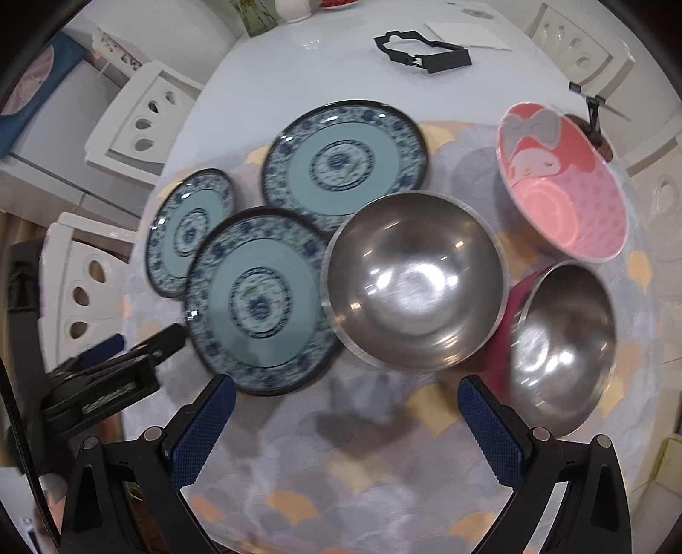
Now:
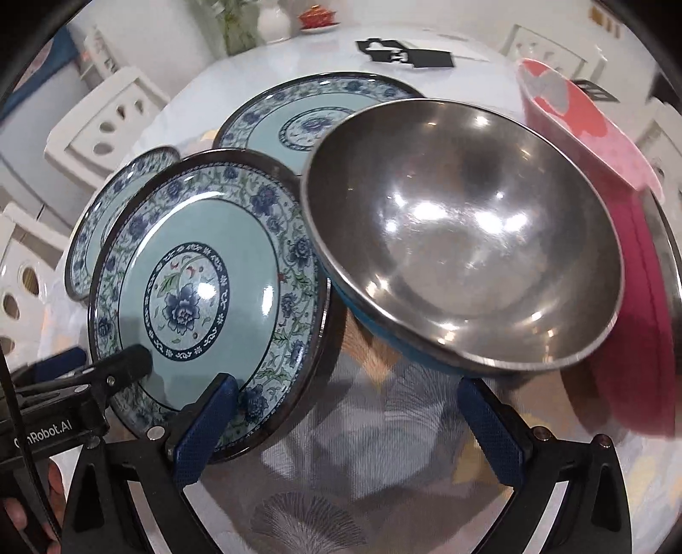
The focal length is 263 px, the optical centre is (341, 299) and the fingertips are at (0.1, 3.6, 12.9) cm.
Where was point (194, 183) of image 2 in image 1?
[260, 226]
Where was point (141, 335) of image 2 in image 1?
[228, 322]
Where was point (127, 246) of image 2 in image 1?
[211, 262]
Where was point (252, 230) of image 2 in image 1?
[301, 265]
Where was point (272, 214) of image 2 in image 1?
[316, 258]
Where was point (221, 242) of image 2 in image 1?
[284, 270]
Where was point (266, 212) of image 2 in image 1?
[312, 256]
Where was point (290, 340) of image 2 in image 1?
[327, 330]
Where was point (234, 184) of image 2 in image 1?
[290, 233]
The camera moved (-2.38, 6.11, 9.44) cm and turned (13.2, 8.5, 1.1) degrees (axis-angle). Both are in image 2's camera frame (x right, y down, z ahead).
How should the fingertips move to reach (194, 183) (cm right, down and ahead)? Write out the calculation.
Same point in image 1: (260, 226)
Lens distortion: too large to triangulate
Estimated depth ≈ 14.1 cm
Right of the camera ≈ -9.7 cm
Down from the camera ≈ -7.6 cm
From the fingertips = (right, down, depth) − fingertips = (-9.7, -7.6, 14.1) − (0.1, 3.6, 12.9) = (-9.8, -11.2, 1.2) cm
Between the fingers? no
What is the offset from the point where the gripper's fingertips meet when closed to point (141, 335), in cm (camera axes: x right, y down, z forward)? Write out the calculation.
Same point in image 1: (228, 322)
Lens distortion: large, but it has little effect on this depth
With the camera's turn undone = (228, 322) rotated by (-13.2, -8.5, -1.1) degrees = (172, 393)
Parallax in y = 393 − 335 = 58 px
Pixels from centre = 393 − 299 = 94 px
Depth = (focal length × move down − pixels from centre × move ahead) ÷ parallax = (263 × 6.11 − 94 × 9.44) ÷ 58 = (1606.93 − 887.36) ÷ 58 = 719.57 ÷ 58 = 12.4 cm
Right of the camera ≈ -12.1 cm
Down from the camera ≈ 2.2 cm
From the fingertips = (right, down, depth) − fingertips = (-12.1, 2.2, 12.4) − (0.1, 3.6, 12.9) = (-12.2, -1.4, -0.5) cm
Between the fingers? no
